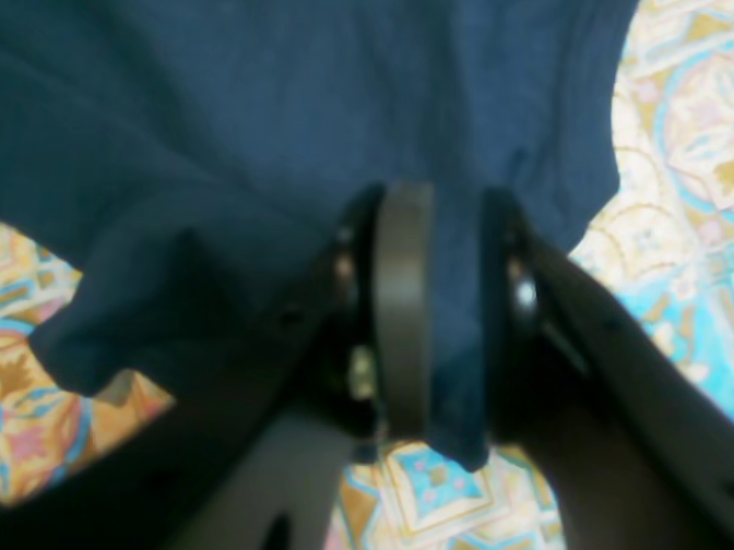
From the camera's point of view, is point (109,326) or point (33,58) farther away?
Point (33,58).

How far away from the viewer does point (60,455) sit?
27.1 cm.

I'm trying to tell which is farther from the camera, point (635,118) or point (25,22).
Point (25,22).

